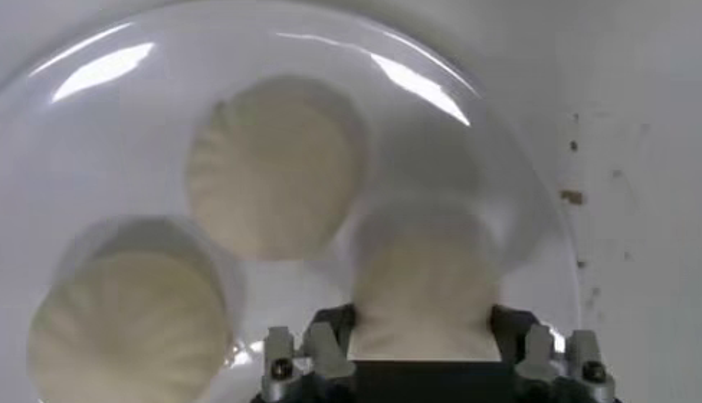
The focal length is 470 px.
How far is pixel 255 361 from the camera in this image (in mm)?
262

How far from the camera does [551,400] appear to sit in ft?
0.460

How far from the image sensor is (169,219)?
24.5cm

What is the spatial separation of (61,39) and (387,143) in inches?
6.76

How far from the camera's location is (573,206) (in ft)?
0.852

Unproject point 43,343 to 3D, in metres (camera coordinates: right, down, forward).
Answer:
(-0.153, 0.071, 0.252)

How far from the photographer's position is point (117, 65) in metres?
0.240

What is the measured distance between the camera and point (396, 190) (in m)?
0.250

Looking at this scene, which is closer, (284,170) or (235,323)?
(284,170)

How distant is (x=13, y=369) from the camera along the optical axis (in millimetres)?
240

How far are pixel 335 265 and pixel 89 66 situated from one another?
0.156 m

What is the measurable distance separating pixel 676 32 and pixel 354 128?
203mm

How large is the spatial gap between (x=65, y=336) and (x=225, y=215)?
0.337ft

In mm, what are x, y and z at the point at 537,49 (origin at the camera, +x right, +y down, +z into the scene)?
(107, -87, 260)

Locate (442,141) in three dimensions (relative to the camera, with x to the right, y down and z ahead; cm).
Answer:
(4.9, -3.2, 24.7)

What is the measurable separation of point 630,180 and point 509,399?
0.595 ft

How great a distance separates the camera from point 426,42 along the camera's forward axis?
0.846ft

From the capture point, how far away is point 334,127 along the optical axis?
24.3 centimetres

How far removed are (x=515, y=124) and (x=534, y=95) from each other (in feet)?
0.067
